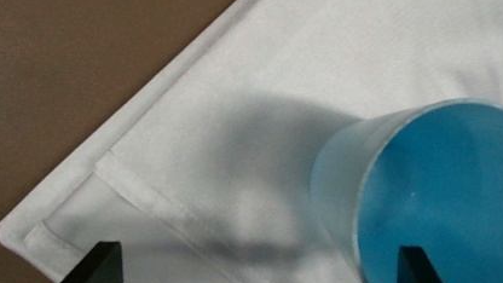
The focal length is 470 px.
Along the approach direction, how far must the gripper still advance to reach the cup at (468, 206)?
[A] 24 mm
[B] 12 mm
[A] 24 mm
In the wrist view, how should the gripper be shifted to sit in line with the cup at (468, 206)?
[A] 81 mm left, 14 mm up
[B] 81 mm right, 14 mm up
[B] 81 mm right, 14 mm up
